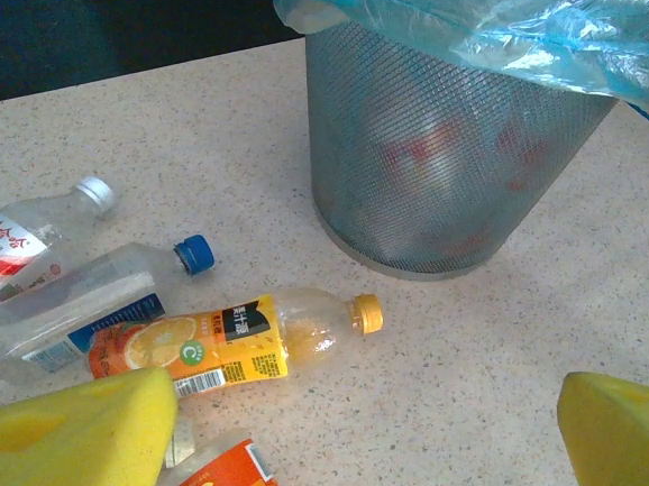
Q: Pulling the blue-capped bottle at pixel x=51, y=323 toward the side edge of the photo it's farthest from: right or left?
A: Right.
Q: A puck slides from the white-cap bottle at pixel x=46, y=231 horizontally toward the left border of the image. Will it go over the image's central vertical line?
A: No.
